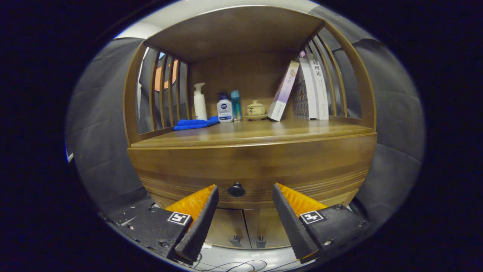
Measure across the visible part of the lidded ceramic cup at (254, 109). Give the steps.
True size ≈ 7.3 cm
Edge pixels: (245, 111), (265, 108)
Apparent size = sqrt((265 - 245)^2 + (111 - 108)^2) = 20 px
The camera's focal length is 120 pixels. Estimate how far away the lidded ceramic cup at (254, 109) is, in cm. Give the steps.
Distance = focal length * true size / apparent size = 120 * 7.3 / 20 = 43.8 cm
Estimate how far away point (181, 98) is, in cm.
45.9
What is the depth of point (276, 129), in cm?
21.3
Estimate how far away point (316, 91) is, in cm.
29.9
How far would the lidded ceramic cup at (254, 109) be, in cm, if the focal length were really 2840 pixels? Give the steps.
Distance = focal length * true size / apparent size = 2840 * 7.3 / 20 = 1036.6 cm
